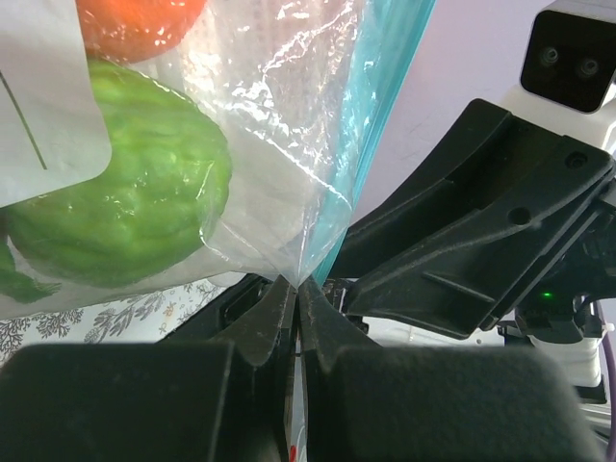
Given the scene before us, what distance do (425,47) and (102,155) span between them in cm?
69.3

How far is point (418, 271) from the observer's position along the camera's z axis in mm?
152

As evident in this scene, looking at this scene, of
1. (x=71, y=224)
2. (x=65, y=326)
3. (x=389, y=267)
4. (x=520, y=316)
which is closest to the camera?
(x=71, y=224)

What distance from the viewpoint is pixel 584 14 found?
16.1 centimetres

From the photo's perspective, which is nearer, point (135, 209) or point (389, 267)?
point (135, 209)

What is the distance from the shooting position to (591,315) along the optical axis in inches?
10.68

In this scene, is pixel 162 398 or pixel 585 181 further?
pixel 585 181

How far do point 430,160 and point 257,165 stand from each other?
4.20 inches

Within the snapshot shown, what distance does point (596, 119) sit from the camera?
0.17 metres

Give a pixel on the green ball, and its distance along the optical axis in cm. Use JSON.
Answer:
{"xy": [115, 183], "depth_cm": 8.2}

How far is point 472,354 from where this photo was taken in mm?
34

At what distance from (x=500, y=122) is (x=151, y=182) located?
16.3 cm

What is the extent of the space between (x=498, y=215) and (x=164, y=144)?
134 mm

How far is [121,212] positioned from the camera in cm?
8.5

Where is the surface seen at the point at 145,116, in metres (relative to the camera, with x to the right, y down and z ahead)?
(-0.035, -0.027, 0.085)

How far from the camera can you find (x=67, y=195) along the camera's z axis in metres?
0.08

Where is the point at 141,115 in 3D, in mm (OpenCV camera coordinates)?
(-36, -27, 85)

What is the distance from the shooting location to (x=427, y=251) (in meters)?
0.15
